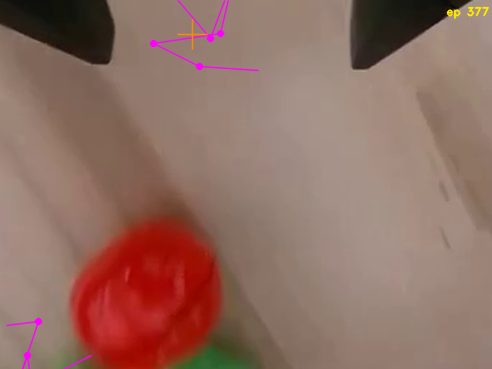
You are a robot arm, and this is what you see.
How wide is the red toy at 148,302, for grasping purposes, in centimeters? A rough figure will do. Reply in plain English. The real-world width of the red toy at 148,302 is close to 5 centimetres.
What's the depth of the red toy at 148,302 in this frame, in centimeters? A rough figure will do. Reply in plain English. Seen from the camera, the red toy at 148,302 lies at a depth of 16 centimetres.
